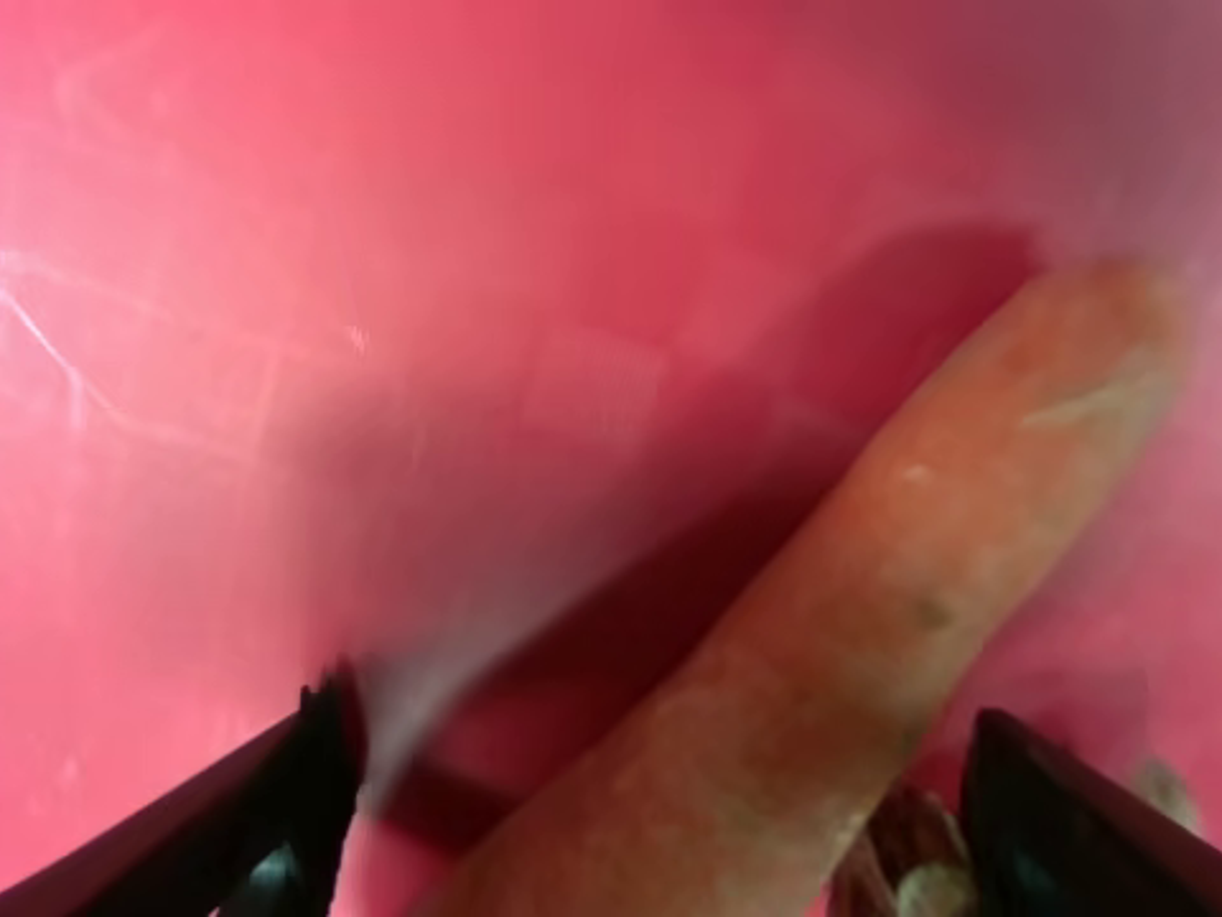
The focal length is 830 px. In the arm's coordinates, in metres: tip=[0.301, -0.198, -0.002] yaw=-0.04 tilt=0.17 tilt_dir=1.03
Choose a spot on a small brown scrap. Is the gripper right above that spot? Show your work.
Small brown scrap: at (925, 874)
Where the gripper would land: (650, 752)
Offset right in the picture: about 0.032 m
Offset up in the picture: about -0.014 m
Picture right, in the arm's axes = (cos(yaw), sin(yaw)) = (cos(-0.04), sin(-0.04)) = (0.999, -0.040)
Picture up, in the arm's axes = (-sin(yaw), cos(yaw)) = (0.040, 0.999)
Move = offset right * picture right + offset up * picture up = 0.032 * (0.999, -0.040) + (-0.014) * (0.040, 0.999) = (0.031, -0.015) m
Goal = tip + move = (0.301, -0.198) + (0.031, -0.015) = (0.332, -0.213) m
Length of the move = sqrt(0.031^2 + (-0.015)^2) = 0.034 m
Lined up (within 0.02 m)? 0.034 >= 0.02, so no
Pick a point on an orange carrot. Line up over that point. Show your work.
Orange carrot: at (864, 635)
Where the gripper would land: (650, 752)
Offset right in the picture: about 0.019 m
Offset up in the picture: about 0.022 m
Picture right, in the arm's axes = (cos(yaw), sin(yaw)) = (cos(-0.04), sin(-0.04)) = (0.999, -0.040)
Picture up, in the arm's axes = (-sin(yaw), cos(yaw)) = (0.040, 0.999)
Move = offset right * picture right + offset up * picture up = 0.019 * (0.999, -0.040) + 0.022 * (0.040, 0.999) = (0.020, 0.021) m
Goal = tip + move = (0.301, -0.198) + (0.020, 0.021) = (0.321, -0.177) m
Length of the move = sqrt(0.020^2 + 0.021^2) = 0.029 m
Lined up to begin with (within 0.02 m)? 0.029 >= 0.02, so no
